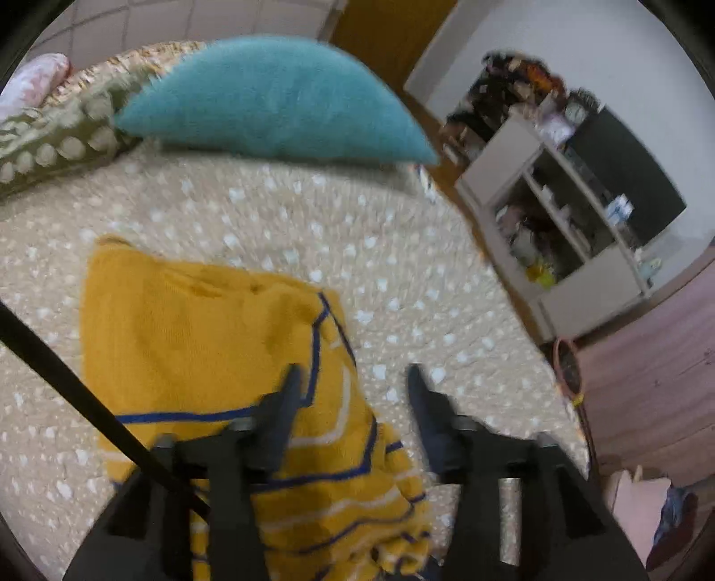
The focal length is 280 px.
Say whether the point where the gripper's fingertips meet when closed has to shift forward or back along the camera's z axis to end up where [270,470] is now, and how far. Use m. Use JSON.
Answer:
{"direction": "back", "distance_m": 0.063}

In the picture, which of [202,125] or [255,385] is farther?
[202,125]

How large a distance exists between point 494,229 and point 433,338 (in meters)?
1.400

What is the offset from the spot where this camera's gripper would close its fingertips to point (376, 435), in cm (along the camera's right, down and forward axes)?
(1.6, 6.9, 6.0)

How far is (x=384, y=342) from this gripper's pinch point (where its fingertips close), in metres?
0.138

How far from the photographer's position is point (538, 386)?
1.048ft

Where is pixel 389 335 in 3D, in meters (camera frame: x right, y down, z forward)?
(0.033, 0.036, 0.270)

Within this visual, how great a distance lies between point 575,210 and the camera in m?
1.040

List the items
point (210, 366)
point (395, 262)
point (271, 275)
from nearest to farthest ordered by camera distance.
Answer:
point (210, 366) < point (271, 275) < point (395, 262)

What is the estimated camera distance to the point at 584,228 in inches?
39.72

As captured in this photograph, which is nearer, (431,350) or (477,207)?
(431,350)

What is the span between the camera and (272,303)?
0.686 feet

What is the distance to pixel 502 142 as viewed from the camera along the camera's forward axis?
1205mm

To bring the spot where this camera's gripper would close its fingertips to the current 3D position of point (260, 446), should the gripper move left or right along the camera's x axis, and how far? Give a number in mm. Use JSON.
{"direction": "left", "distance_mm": 30}

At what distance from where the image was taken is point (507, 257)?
4.479ft

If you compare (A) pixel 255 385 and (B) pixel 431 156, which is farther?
(B) pixel 431 156

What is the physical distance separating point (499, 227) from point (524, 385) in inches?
53.89

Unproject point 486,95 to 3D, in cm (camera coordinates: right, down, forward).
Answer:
(94.1, -145.8, 140.2)

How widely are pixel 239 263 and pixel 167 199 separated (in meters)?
0.124

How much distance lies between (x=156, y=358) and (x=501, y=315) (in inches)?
15.66

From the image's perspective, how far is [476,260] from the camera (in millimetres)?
388

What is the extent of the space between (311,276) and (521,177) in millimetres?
1490

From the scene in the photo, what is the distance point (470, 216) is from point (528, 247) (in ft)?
1.360

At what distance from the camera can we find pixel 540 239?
1287 mm

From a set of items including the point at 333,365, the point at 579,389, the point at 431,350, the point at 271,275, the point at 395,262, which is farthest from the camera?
the point at 579,389

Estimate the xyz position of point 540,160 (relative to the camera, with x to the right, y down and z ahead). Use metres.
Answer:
(1.003, -0.752, 1.097)

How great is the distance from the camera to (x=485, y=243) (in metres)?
1.470
